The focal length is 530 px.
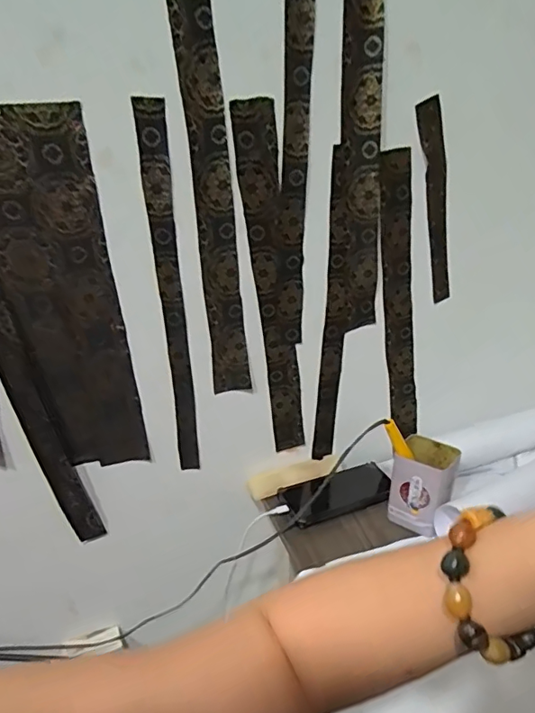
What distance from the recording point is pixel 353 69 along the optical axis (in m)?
0.59

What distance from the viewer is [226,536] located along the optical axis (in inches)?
30.70

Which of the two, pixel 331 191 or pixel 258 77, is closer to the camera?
pixel 258 77

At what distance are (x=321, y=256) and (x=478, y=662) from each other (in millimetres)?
483

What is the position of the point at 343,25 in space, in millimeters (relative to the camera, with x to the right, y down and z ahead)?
(78, -324, 571)

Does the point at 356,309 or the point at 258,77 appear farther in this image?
the point at 356,309

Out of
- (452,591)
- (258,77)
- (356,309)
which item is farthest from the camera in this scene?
(356,309)

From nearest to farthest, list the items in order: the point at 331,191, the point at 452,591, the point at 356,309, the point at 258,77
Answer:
the point at 452,591
the point at 258,77
the point at 331,191
the point at 356,309

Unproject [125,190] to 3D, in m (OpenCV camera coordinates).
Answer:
(-0.135, -0.156, 0.545)

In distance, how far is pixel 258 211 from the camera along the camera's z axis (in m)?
0.63

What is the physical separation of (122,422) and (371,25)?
1.693 ft

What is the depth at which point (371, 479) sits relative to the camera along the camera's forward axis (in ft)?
2.67

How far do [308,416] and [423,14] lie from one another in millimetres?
488

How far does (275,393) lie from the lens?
0.73m

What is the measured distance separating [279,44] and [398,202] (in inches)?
8.46

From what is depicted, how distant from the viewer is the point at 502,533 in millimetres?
241

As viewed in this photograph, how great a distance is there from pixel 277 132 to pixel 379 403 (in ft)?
1.30

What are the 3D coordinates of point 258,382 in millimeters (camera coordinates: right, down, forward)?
(-11, 37, 716)

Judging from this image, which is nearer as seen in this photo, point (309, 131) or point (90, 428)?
point (309, 131)

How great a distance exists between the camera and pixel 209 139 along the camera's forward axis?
1.896 feet

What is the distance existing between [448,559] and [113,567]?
0.63 meters

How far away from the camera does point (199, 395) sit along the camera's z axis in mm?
701

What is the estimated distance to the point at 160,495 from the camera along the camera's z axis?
0.74 meters
